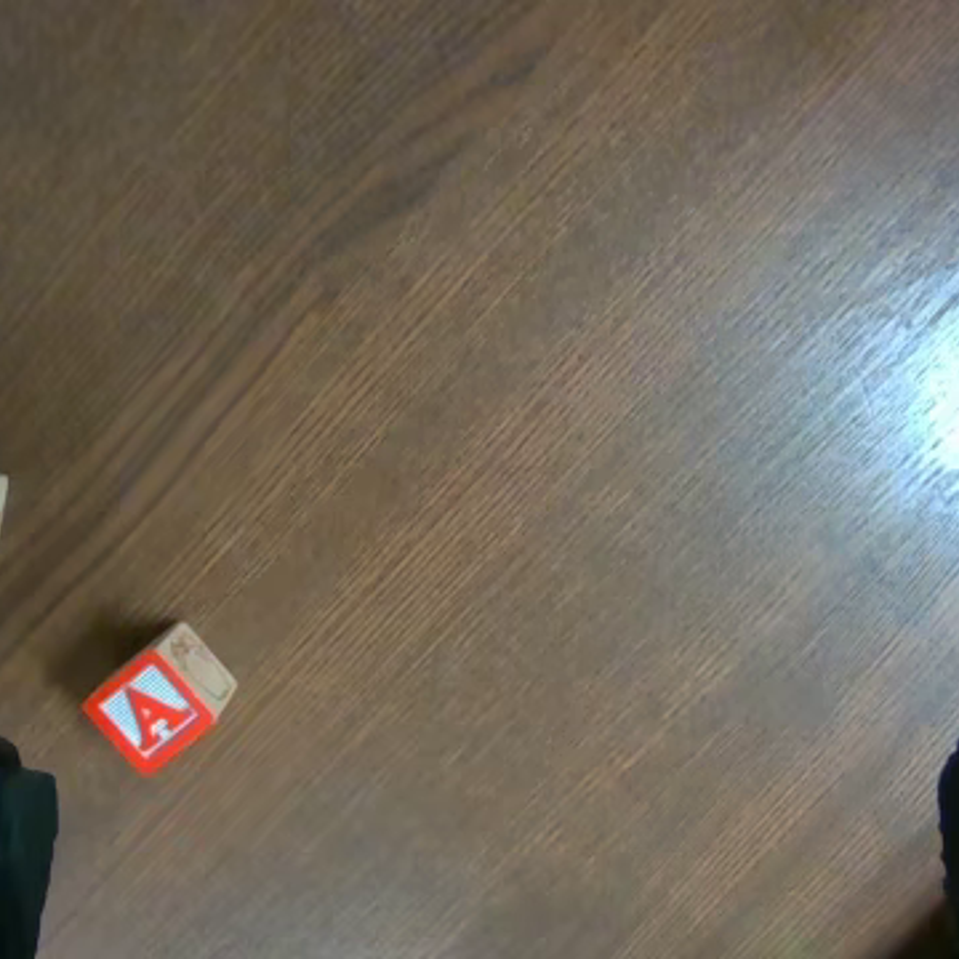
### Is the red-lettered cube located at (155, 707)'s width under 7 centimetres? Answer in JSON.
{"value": true}

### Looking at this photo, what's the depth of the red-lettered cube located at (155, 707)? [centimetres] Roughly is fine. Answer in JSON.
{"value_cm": 26}

